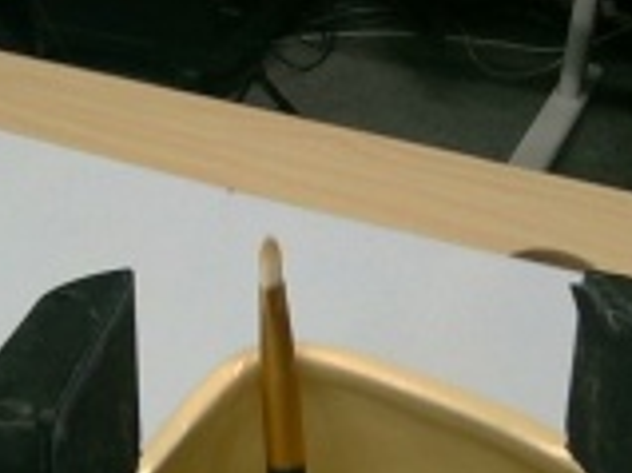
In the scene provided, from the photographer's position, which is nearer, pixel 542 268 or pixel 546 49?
pixel 542 268

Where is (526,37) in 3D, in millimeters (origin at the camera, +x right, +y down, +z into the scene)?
(469, -442, 1973)

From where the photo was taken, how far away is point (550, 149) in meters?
1.537

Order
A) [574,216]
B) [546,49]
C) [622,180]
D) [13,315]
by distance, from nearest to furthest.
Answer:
[13,315]
[574,216]
[622,180]
[546,49]

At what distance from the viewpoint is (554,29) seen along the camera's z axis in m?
1.990

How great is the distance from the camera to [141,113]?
0.507 meters

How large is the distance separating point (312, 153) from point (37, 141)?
14.4 cm

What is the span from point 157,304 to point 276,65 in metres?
1.601

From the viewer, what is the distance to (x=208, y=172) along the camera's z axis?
1.495 feet

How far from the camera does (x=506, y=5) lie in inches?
82.32

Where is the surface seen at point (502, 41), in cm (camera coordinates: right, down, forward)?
(41.2, -42.9, 195.2)

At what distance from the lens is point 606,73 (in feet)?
5.928

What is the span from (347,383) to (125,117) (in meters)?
0.370

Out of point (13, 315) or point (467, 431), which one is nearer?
point (467, 431)

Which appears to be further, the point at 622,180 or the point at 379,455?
the point at 622,180

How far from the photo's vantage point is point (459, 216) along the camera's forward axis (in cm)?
42.1

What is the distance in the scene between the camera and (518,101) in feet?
5.759

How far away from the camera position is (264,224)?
385mm

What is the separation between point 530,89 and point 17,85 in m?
1.414

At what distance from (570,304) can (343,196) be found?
0.451 ft

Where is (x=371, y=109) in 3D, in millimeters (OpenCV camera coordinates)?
(110, -252, 1746)

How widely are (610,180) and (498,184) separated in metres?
1.147

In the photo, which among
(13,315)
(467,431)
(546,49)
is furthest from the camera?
(546,49)
